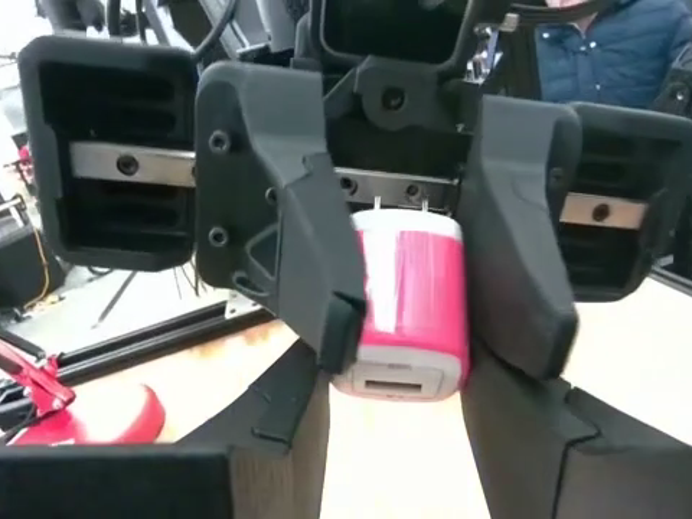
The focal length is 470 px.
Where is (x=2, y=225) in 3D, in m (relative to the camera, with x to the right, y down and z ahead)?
(-3.074, -0.302, 4.198)

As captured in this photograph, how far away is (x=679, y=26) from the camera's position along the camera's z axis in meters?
1.135

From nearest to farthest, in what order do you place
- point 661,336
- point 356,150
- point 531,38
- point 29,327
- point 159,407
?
point 356,150, point 661,336, point 159,407, point 531,38, point 29,327

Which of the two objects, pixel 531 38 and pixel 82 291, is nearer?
pixel 531 38

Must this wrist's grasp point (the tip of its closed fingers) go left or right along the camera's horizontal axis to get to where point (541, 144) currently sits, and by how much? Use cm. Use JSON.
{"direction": "right", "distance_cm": 3.7}

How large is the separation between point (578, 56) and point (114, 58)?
1.428 meters

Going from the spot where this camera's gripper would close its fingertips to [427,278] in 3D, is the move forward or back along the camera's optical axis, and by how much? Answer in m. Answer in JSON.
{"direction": "back", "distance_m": 0.022}

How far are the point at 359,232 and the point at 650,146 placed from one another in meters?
0.109

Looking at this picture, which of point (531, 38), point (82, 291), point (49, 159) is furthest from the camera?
point (82, 291)

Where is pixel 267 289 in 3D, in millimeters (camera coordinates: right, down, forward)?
(-21, 8, 125)

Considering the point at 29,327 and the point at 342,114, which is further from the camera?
the point at 29,327

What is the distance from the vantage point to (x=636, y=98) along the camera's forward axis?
1211mm

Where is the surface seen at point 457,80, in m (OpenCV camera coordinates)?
(0.034, -0.055, 0.142)

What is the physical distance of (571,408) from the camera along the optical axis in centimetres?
6.6

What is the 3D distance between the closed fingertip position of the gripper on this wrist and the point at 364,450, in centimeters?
27.7

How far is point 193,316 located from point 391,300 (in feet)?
1.973

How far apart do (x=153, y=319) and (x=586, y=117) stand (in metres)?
0.651

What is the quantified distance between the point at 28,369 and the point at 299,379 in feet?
1.502

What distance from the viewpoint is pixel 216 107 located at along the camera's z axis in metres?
0.113

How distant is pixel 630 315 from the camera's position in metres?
0.416

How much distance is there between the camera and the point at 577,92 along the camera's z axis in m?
1.274

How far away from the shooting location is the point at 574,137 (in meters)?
0.123

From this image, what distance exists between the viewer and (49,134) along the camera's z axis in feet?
0.383

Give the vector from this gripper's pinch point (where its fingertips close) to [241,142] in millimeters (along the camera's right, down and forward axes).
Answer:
(-38, -49, 6)

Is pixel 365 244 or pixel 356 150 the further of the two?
pixel 356 150

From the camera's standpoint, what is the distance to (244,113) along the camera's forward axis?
0.108m
